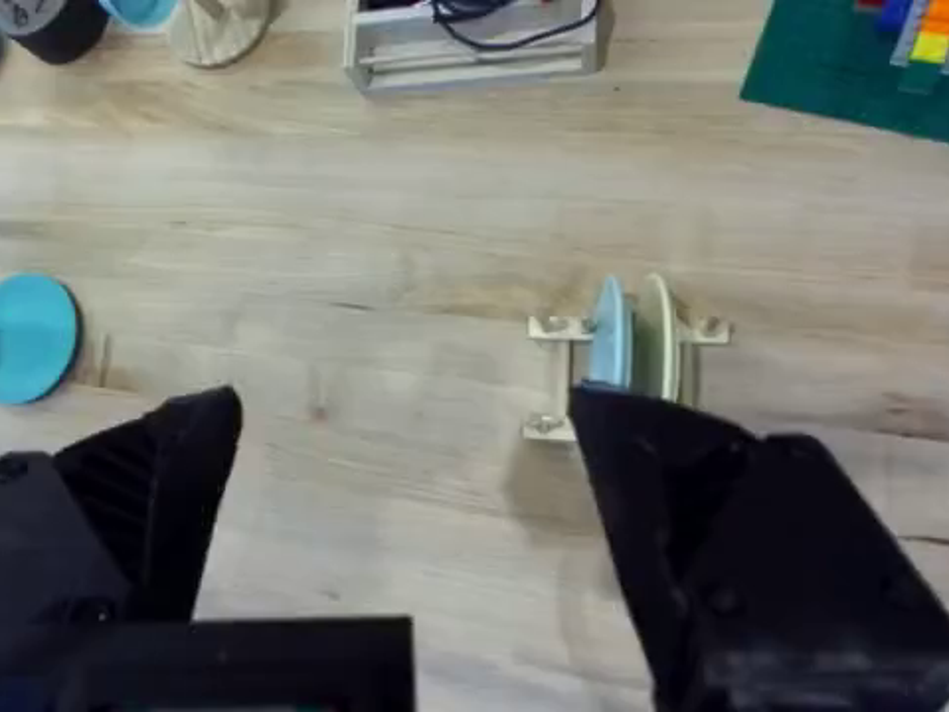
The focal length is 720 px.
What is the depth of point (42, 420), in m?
0.61
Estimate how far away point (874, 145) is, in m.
0.47
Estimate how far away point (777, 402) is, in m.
0.46
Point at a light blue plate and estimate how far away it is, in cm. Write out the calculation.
Location: (24, 325)
Opposite edges: (23, 275), (23, 402)
Span in pixels = 402 - 275 = 127 px
Physical span ≈ 11.3 cm
Depth = focal length · physical span / span in pixels = 720 · 11.3 / 127 = 64.1 cm
